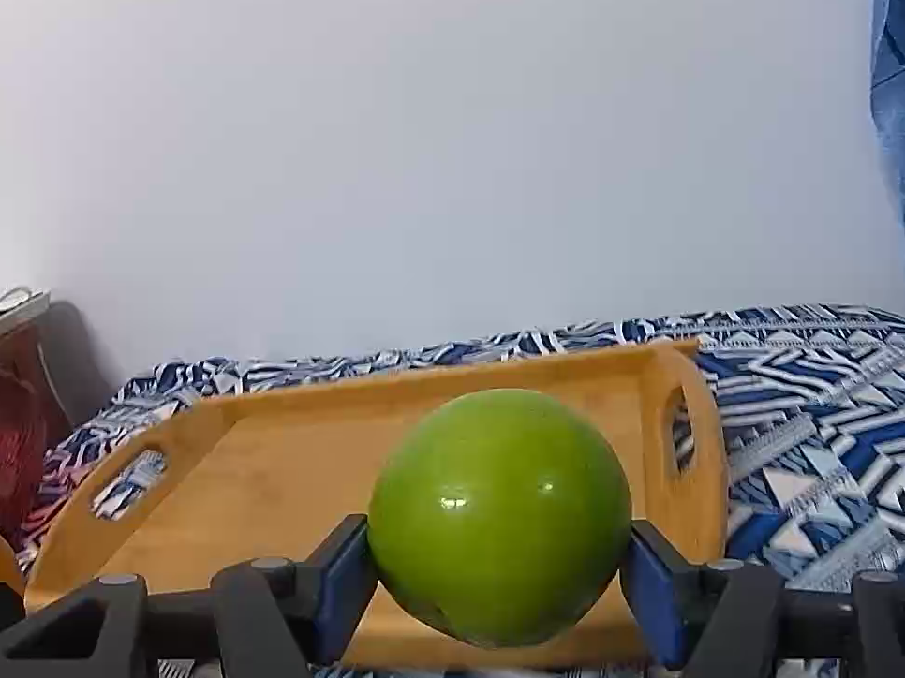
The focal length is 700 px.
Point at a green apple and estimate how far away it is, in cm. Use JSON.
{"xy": [499, 514], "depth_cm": 11.5}
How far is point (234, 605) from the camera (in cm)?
8.4
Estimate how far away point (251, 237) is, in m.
0.691
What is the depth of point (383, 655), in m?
0.248
